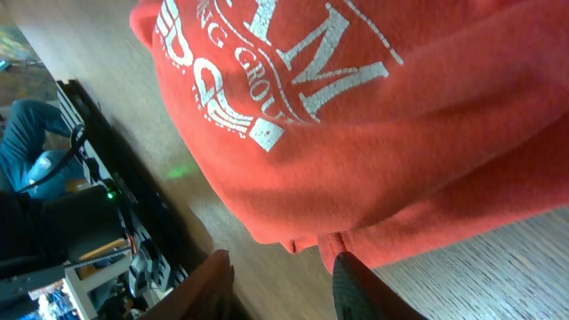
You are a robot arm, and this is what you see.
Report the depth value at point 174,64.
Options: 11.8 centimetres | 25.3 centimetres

11.8 centimetres

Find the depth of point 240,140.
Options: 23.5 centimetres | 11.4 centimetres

11.4 centimetres

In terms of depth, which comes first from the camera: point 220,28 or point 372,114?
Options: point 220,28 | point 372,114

point 372,114

